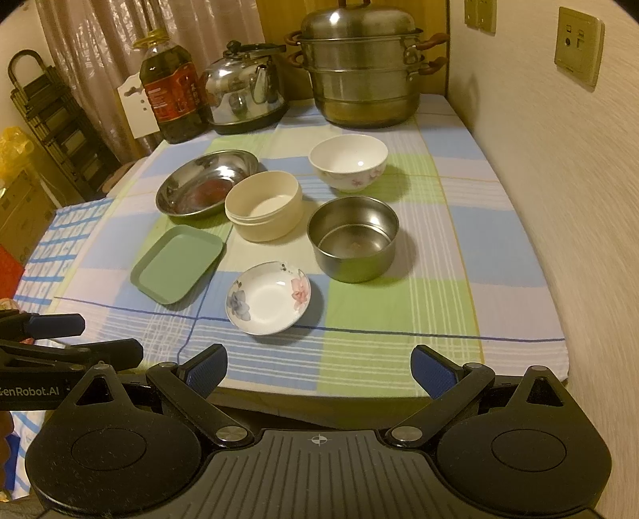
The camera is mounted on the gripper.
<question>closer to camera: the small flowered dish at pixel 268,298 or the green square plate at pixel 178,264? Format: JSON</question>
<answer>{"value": "small flowered dish"}</answer>
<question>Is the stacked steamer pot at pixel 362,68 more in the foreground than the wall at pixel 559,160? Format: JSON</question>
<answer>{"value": false}</answer>
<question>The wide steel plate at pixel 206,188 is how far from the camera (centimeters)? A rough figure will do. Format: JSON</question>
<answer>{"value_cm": 55}</answer>
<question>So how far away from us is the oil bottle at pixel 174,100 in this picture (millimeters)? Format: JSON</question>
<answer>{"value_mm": 638}</answer>
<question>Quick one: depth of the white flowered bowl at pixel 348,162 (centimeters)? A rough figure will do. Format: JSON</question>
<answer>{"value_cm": 48}</answer>
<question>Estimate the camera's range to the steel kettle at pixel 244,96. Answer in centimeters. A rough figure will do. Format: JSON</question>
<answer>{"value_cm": 63}</answer>
